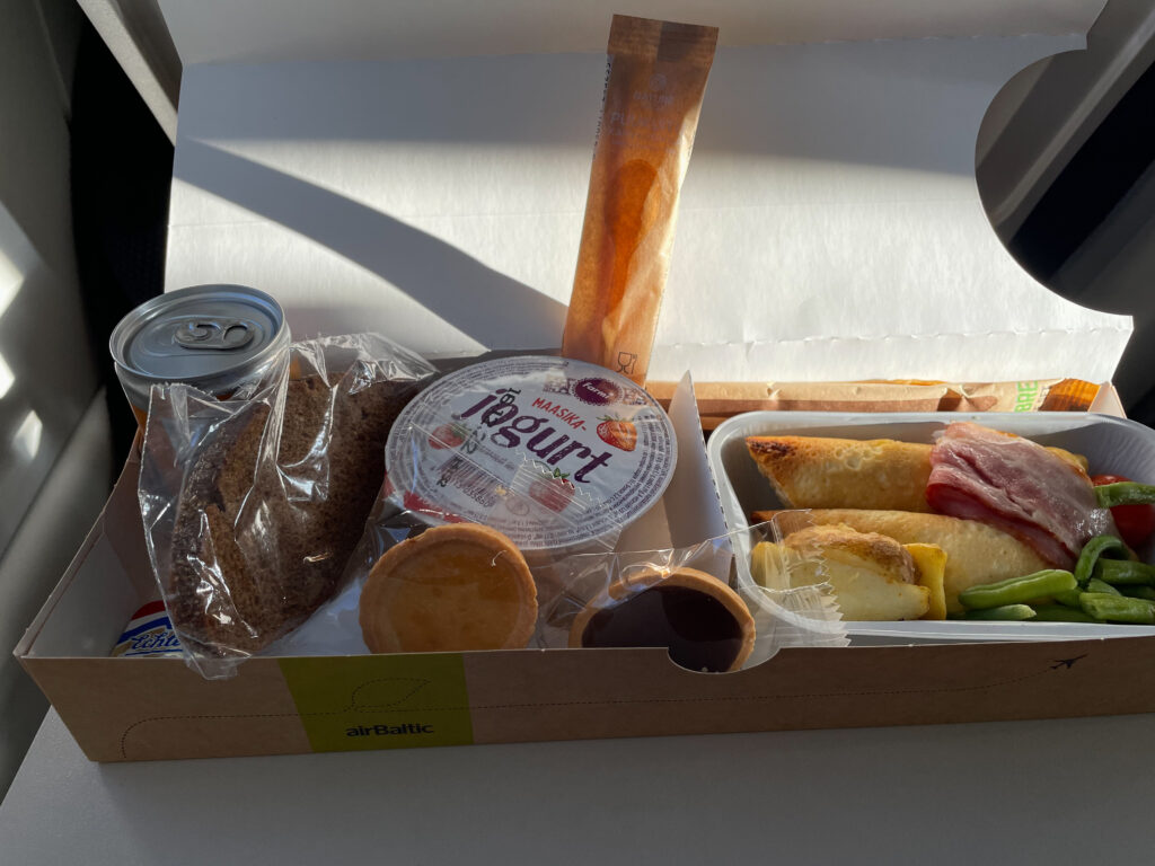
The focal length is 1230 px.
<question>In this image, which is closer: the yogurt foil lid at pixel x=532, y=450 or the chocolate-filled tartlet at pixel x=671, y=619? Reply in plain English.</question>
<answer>Between the yogurt foil lid at pixel x=532, y=450 and the chocolate-filled tartlet at pixel x=671, y=619, the one that comes first in depth is the chocolate-filled tartlet.</answer>
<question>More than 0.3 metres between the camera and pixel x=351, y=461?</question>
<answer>yes</answer>
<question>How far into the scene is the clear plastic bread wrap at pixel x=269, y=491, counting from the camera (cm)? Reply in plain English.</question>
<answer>The estimated depth of the clear plastic bread wrap at pixel x=269, y=491 from the camera is 36.6 centimetres.</answer>
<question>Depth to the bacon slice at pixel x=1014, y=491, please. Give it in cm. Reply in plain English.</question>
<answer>Relative to the camera, the bacon slice at pixel x=1014, y=491 sits at a depth of 39.2 centimetres.</answer>
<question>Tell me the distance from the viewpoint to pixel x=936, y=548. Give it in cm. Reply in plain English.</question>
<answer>Relative to the camera, pixel x=936, y=548 sits at a depth of 37.4 centimetres.</answer>
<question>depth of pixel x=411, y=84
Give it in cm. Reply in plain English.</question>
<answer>Looking through the camera, pixel x=411, y=84 is about 47.8 centimetres away.</answer>
